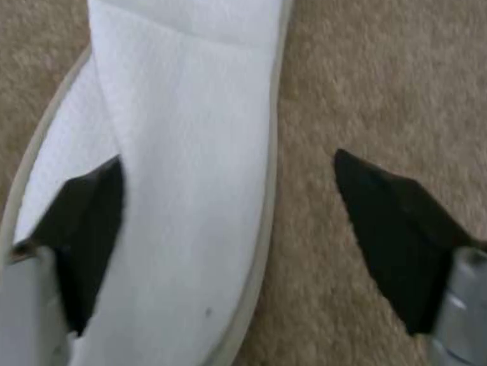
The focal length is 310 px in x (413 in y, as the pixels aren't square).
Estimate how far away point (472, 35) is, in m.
0.209
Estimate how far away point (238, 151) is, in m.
0.154
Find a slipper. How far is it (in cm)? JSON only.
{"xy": [173, 90], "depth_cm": 15.7}
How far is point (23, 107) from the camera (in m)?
0.146
